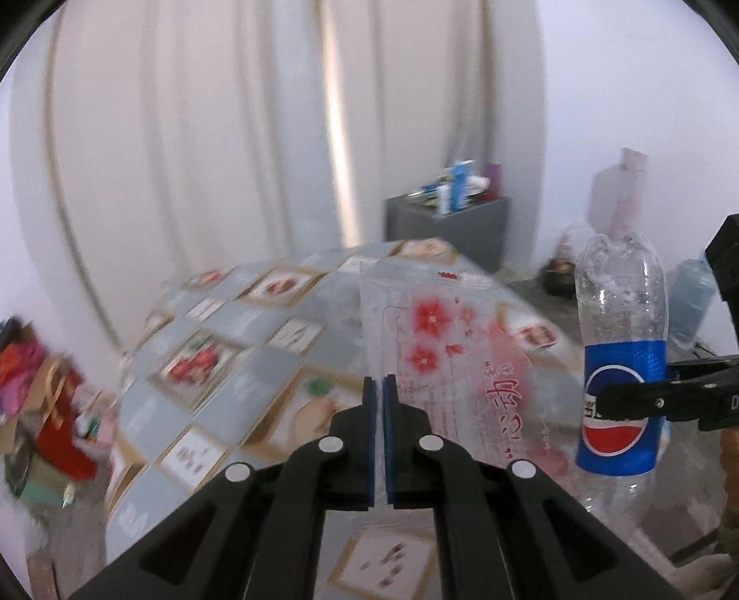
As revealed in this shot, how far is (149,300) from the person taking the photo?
94.7cm

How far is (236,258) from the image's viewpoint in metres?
1.08

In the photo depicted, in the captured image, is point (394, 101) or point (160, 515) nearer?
point (160, 515)

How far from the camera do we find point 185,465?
0.688 feet

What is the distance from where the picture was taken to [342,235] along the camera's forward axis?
115.7 centimetres

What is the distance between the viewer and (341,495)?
62 millimetres

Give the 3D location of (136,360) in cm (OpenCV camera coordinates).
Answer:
(-35.4, 8.4, 33.8)

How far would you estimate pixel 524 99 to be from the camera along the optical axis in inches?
39.49

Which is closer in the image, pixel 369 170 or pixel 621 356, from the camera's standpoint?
pixel 621 356

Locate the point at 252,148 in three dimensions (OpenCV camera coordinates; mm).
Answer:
(-424, -556, 917)

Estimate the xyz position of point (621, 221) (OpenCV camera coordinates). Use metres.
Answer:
(1.266, -0.425, 1.053)

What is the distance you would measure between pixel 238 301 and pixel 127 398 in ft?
0.80

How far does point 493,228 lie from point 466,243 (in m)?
0.23

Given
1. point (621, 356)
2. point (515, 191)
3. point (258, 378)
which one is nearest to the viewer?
point (621, 356)

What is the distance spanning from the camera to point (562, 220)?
1276 millimetres

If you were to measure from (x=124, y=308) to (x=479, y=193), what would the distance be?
1574 mm

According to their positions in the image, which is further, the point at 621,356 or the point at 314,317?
the point at 314,317

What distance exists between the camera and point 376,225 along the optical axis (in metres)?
1.17

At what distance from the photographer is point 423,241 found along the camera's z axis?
596mm

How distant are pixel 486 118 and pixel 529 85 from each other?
0.33m

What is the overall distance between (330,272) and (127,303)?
983mm

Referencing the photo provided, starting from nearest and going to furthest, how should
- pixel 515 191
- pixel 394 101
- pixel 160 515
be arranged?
1. pixel 160 515
2. pixel 394 101
3. pixel 515 191

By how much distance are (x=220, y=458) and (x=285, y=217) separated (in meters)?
1.00
